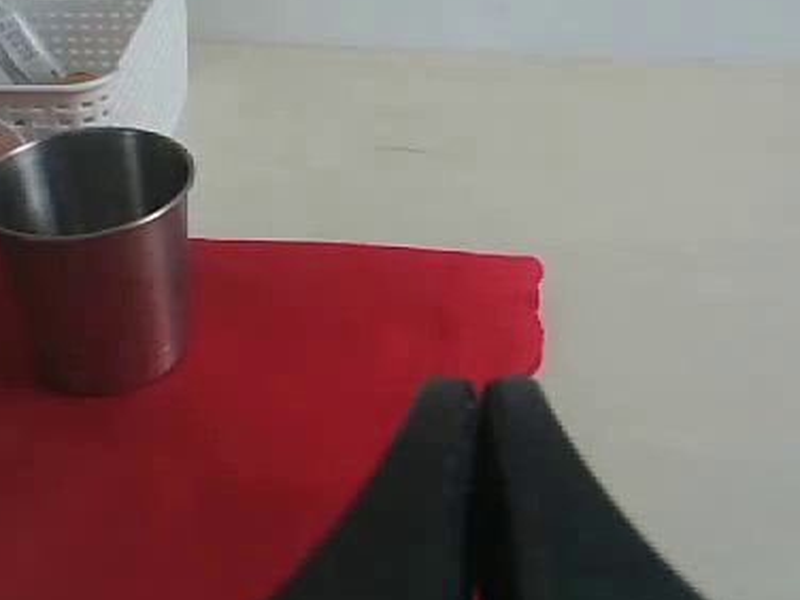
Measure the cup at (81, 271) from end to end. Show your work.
True size ~ 10.0 cm
Edge pixels: (81, 130), (81, 392)
Size in pixels = 392 - 130 = 262 px
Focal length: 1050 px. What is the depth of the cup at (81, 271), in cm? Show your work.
Depth = focal length * true size / size in pixels = 1050 * 10.0 / 262 = 40.1 cm
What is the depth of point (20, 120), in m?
0.441
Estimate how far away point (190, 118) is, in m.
0.605
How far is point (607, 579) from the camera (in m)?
0.077
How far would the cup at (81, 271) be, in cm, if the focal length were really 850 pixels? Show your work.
Depth = focal length * true size / size in pixels = 850 * 10.0 / 262 = 32.4 cm
